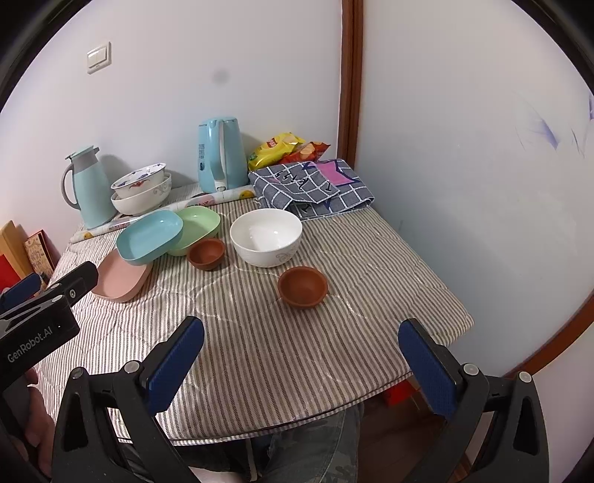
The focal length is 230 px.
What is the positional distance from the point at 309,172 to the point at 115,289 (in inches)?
20.45

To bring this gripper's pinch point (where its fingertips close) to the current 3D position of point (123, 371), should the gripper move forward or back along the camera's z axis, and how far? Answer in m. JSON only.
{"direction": "back", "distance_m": 0.072}

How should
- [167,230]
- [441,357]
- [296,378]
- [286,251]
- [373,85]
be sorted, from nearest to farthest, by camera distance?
[441,357] → [296,378] → [286,251] → [167,230] → [373,85]

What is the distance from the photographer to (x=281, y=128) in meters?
0.673

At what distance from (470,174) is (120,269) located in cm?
74.7

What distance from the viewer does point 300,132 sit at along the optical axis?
70.4 cm

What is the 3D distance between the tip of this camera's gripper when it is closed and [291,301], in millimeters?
179

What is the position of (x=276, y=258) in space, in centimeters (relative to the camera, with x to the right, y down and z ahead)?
(-3.9, 0.9, 35.2)

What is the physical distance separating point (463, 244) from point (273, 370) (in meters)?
0.461

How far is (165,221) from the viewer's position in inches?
16.35

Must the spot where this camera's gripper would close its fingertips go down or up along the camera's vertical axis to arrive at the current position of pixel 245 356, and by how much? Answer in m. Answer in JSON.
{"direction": "down", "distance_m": 0.098}

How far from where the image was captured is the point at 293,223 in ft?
1.326

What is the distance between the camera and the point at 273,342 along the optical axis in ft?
0.941

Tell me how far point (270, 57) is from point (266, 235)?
57.1cm

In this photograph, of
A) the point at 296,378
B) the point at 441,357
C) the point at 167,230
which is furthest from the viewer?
the point at 167,230

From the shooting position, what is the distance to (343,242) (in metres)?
0.448

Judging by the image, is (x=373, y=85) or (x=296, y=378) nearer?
(x=296, y=378)

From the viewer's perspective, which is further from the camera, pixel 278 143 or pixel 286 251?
pixel 278 143

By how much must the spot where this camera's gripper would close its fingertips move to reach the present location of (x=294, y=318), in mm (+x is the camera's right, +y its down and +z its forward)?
(-11, 57, 187)

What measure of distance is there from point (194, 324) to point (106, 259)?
1.468ft

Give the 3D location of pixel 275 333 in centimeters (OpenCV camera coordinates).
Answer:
(-3.6, 11.0, 29.6)

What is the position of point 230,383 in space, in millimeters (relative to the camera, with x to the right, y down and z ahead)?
(-88, 161, 240)

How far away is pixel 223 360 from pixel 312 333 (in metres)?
0.126

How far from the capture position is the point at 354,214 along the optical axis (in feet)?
1.739

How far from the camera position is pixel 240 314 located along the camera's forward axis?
12.42 inches

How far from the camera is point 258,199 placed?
22.37 inches

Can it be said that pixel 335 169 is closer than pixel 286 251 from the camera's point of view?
No
